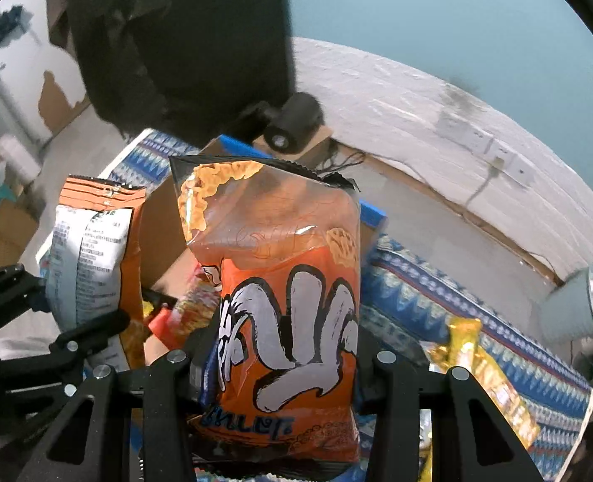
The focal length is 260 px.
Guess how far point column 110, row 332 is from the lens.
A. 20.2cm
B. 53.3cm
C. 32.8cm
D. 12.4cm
D
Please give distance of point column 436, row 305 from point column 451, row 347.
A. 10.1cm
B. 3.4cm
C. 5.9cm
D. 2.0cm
C
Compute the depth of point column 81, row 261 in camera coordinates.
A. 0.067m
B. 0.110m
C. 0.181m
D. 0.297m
B
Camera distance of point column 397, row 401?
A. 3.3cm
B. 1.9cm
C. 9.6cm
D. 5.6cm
D
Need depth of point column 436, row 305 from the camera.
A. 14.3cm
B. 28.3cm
B
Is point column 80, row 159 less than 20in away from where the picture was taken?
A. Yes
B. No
B
